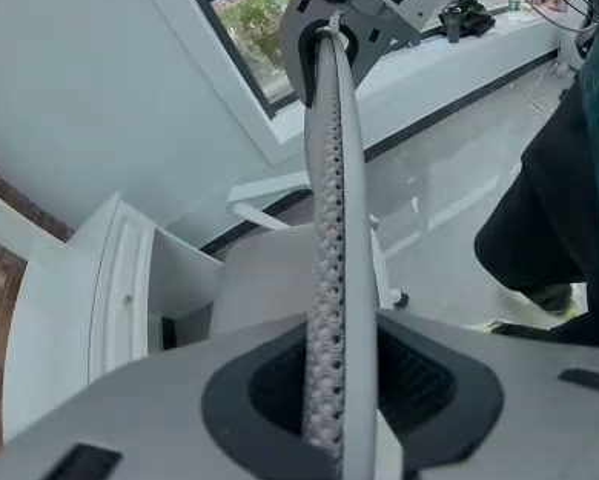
Prompt: Quick sanity check: point <212, 297> more than 66 cm out from the camera?
Response: yes

Prompt: What is the direct line distance between point <200, 296> and point <535, 105>, in cm?
Response: approx. 220.1 cm

Prompt: depth from camera for point <492, 57>
(Unit: cm)
Response: approx. 76.3 cm

Prompt: Along the viewing direction, how far away is point <370, 179>, in cm?
Response: approx. 117.0 cm

Prompt: What distance separates point <506, 43> from the camera, in cm?
Response: approx. 68.8 cm

Prompt: Please compute the straight-line distance between point <370, 179> and point <212, 297>. (Unit: cm)
Response: approx. 107.0 cm

Prompt: How far away from the viewer does point <200, 296> sit, in cm?
Response: approx. 121.3 cm

Prompt: Judging from the image, how far is point <492, 57> from point <506, 43>, in cm?
Response: approx. 14.3 cm

